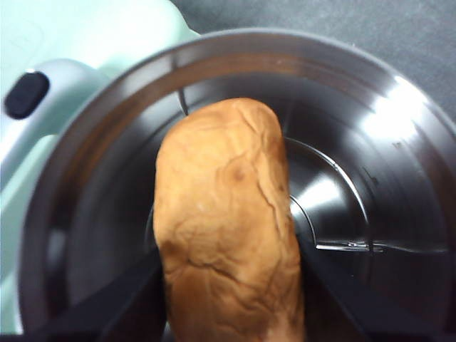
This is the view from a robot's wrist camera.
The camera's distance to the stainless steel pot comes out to 12.9 cm.
